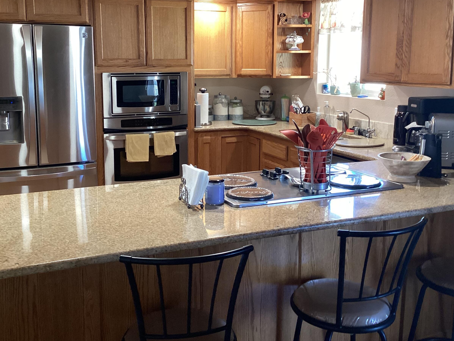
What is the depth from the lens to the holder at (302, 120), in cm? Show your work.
Edges: (289, 119), (315, 120)
Real size across the view: about 24.8 cm
Size in pixels = sqrt((315 - 289)^2 + (120 - 119)^2) = 26 px
Focal length: about 510 px
Depth = focal length * real size / size in pixels = 510 * 24.8 / 26 = 486.5 cm
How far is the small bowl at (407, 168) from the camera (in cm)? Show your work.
Edges: (378, 157), (431, 159)
Real size across the view: about 26.3 cm
Size in pixels = sqrt((431 - 378)^2 + (159 - 157)^2) = 53 px
Depth = focal length * real size / size in pixels = 510 * 26.3 / 53 = 253.1 cm
